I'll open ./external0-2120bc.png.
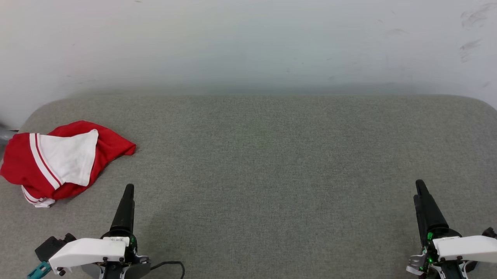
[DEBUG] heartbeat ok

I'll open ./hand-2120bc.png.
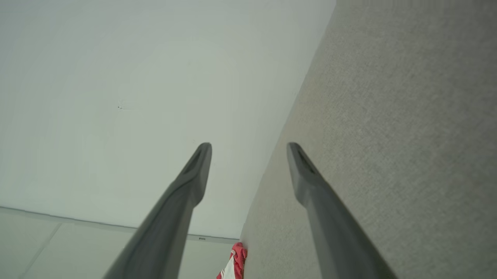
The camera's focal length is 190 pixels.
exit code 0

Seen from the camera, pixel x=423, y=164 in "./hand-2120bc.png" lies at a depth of 13 centimeters.
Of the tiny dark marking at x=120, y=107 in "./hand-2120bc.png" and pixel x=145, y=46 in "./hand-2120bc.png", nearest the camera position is pixel x=145, y=46 in "./hand-2120bc.png".
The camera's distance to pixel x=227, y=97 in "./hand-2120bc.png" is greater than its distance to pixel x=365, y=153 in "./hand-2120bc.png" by 46 centimeters.
